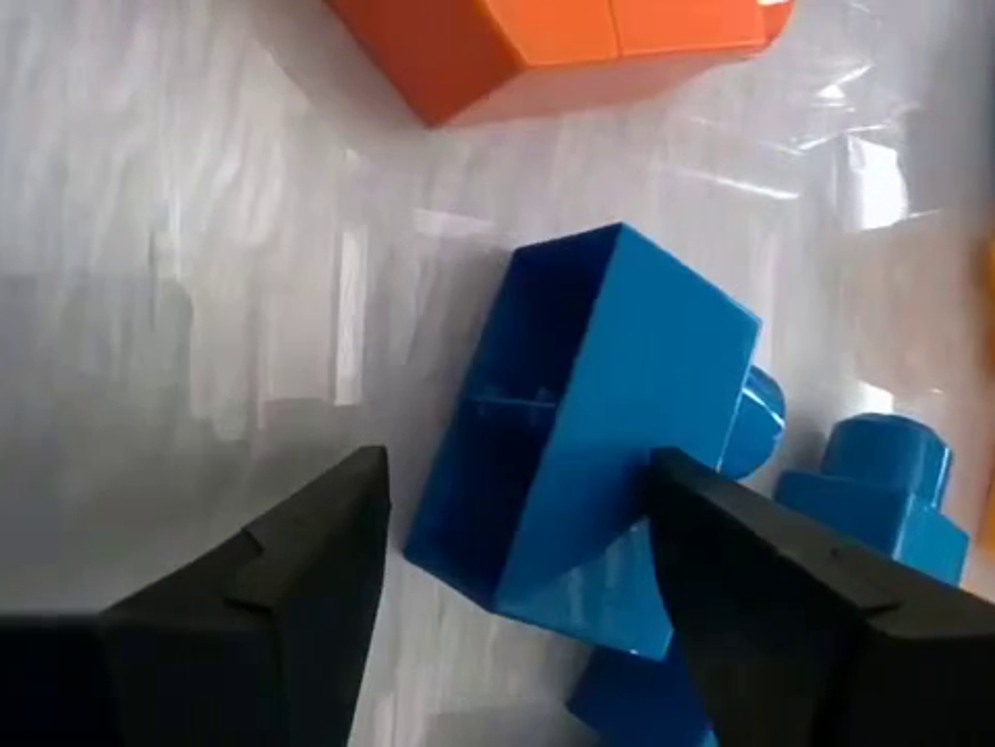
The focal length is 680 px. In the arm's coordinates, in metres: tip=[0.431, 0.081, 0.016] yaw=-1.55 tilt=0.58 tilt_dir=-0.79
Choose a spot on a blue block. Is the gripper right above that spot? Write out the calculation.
Blue block: at (591, 424)
Spot straight below the gripper: (521, 486)
Error right in the picture ≈ 0.006 m
Error up in the picture ≈ 0.010 m
Picture right, in the arm's axes = (cos(yaw), sin(yaw)) = (cos(-1.55), sin(-1.55)) = (0.021, -1.000)
Picture up, in the arm's axes = (-sin(yaw), cos(yaw)) = (1.000, 0.021)
Move = error right × picture right + error up × picture up = 0.006 × (0.021, -1.000) + 0.010 × (1.000, 0.021) = (0.010, -0.006) m
Goal = tip + move = (0.431, 0.081) + (0.010, -0.006) = (0.441, 0.075) m
Distance to move = √(0.010² + (-0.006)²) = 0.012 m
Lined up (within 0.02 m)? 0.012 < 0.02, so yes
